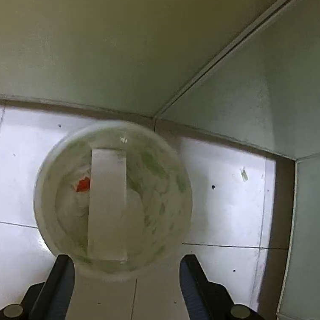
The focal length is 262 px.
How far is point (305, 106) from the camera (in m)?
0.297
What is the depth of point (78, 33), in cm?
24.2
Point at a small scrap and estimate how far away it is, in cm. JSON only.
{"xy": [244, 173], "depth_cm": 50.5}
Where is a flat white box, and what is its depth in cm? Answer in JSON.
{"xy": [108, 205], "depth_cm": 34.2}
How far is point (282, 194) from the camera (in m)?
0.529
